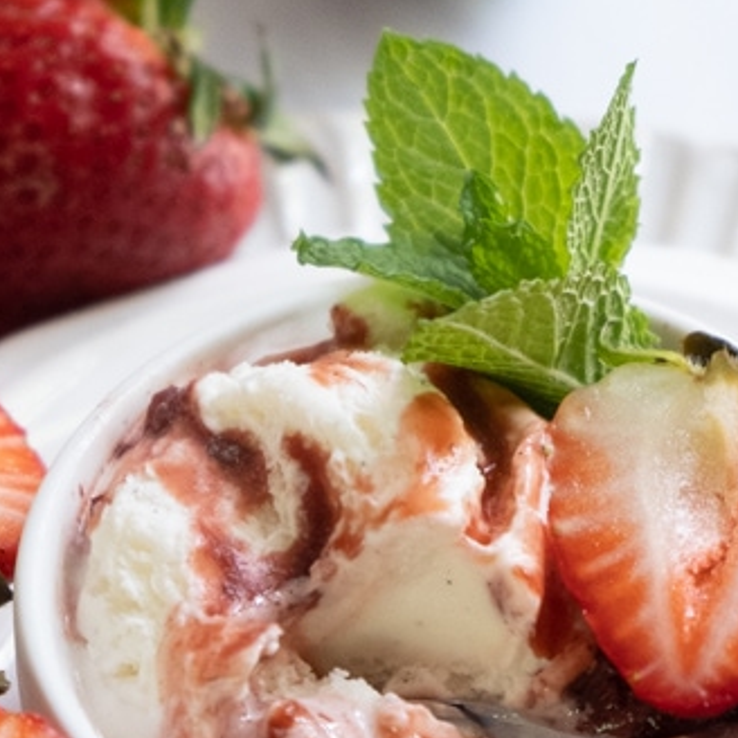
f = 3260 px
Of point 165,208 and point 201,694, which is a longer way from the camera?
point 165,208
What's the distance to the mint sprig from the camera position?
13.3 inches
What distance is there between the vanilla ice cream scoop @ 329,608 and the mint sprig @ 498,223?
1.8 inches
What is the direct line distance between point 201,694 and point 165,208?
4.0 inches
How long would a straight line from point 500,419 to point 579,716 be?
1.2 inches
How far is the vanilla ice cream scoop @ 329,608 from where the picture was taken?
12.5 inches
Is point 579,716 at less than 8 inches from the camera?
nope
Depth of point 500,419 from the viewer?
12.9 inches
